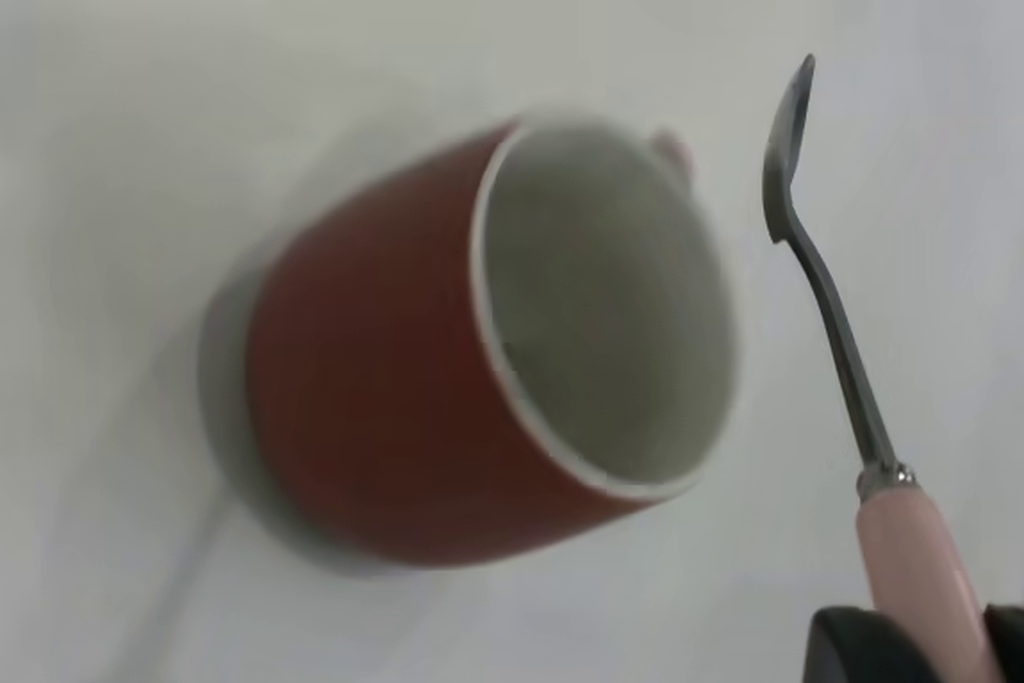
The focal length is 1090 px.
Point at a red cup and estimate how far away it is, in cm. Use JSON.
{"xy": [489, 352], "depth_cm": 19.7}
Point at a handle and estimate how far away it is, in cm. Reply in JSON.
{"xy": [917, 580], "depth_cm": 11.9}
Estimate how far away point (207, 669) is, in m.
0.247
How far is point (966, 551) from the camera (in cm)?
49.0
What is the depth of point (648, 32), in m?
0.404
